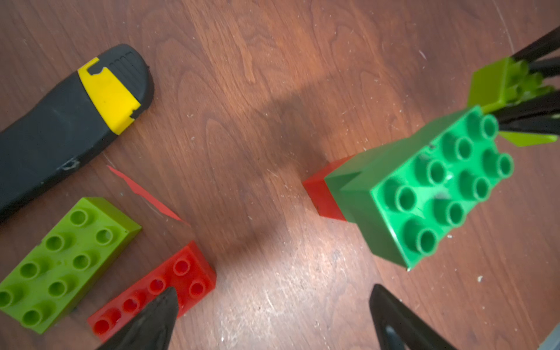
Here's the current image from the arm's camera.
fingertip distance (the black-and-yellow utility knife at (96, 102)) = 146 millimetres
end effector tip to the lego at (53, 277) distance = 122 millimetres
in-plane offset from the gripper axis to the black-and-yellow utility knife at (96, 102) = left 109 millimetres, then up 74 millimetres
